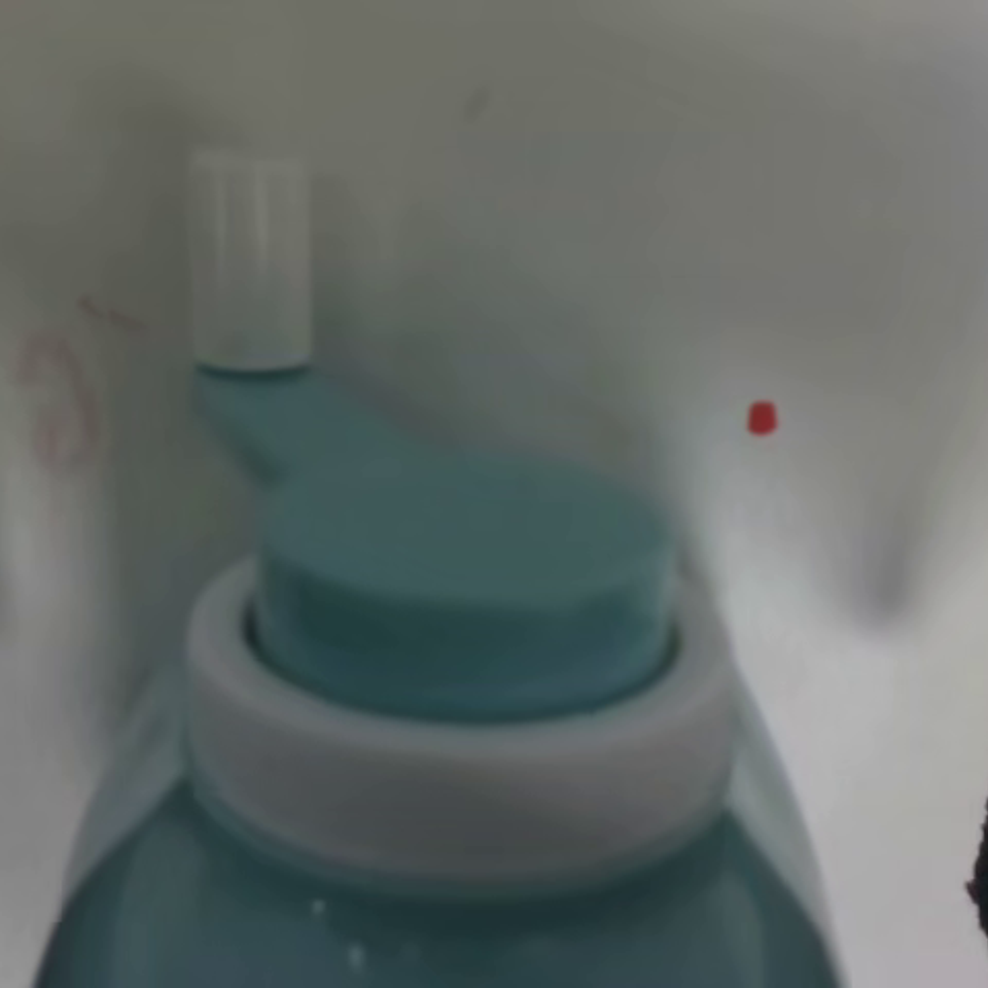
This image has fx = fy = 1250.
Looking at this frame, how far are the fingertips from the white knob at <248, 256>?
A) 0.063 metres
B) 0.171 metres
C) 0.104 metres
A
